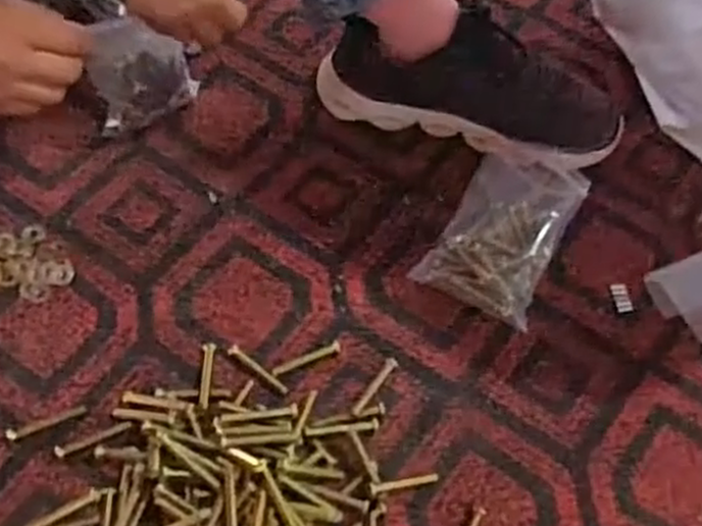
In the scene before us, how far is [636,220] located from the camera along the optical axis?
0.673 m

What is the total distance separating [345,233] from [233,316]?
0.371 feet

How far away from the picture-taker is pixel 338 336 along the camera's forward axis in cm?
61.9

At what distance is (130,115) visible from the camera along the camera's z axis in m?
0.680

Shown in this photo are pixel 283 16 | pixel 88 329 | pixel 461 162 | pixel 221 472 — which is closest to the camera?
pixel 221 472

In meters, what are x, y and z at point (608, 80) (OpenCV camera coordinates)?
(0.228, -0.162, 0.721)

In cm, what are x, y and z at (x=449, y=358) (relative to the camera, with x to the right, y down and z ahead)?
(7.4, 7.1, 60.8)

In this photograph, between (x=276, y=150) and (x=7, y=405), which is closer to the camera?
(x=7, y=405)

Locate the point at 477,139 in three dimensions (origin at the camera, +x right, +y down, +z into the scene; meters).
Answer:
(0.106, -0.105, 0.688)

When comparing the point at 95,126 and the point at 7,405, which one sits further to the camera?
the point at 95,126

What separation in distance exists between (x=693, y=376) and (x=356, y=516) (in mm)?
271

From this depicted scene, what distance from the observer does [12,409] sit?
0.582 metres

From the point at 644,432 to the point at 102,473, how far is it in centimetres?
38.3

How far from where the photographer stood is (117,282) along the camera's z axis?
0.634 metres

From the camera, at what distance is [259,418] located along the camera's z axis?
575 millimetres

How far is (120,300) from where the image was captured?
0.627 m

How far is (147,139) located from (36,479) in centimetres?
29.1

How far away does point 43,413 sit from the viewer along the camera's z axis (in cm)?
58.3

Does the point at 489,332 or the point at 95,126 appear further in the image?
the point at 95,126

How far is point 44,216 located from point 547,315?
40.8cm

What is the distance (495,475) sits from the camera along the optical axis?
573 mm

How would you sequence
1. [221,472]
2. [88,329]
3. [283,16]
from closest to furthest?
[221,472]
[88,329]
[283,16]

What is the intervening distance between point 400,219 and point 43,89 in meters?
0.284
